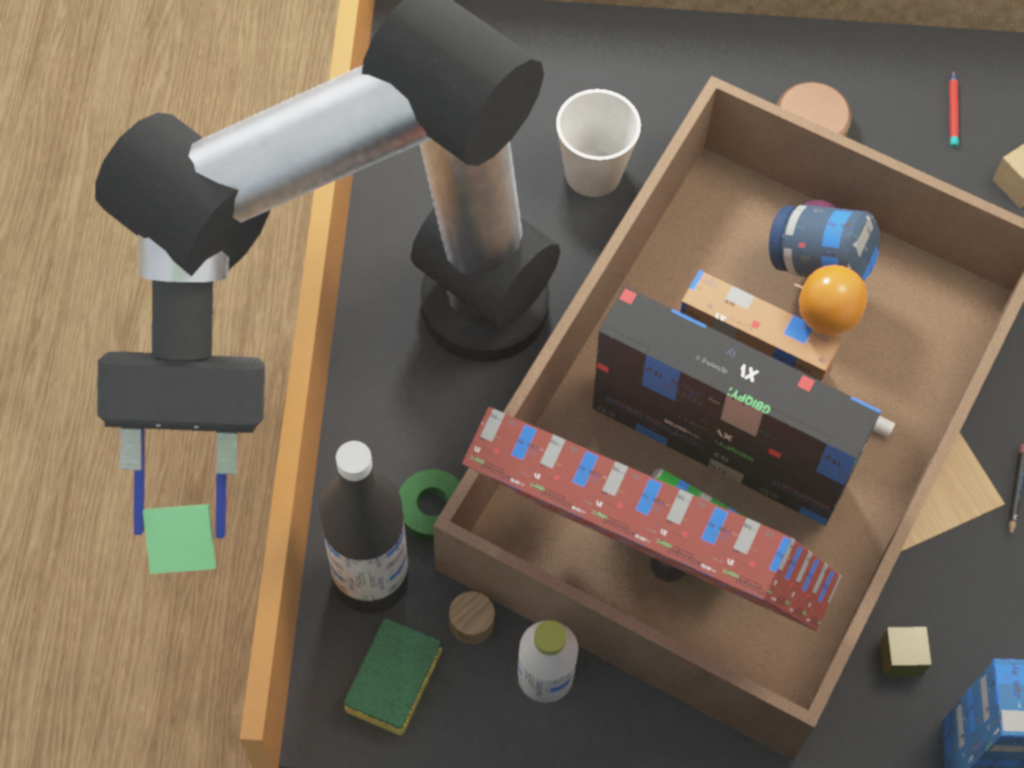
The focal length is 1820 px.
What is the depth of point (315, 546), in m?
1.848
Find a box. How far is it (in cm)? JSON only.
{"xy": [729, 405], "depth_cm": 173.1}
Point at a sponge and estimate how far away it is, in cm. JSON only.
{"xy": [393, 676], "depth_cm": 176.0}
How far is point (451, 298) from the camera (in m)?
1.918
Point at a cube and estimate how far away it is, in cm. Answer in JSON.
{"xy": [905, 651], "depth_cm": 177.2}
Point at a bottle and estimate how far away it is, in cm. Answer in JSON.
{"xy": [364, 533], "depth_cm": 164.1}
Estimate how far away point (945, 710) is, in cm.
178.6
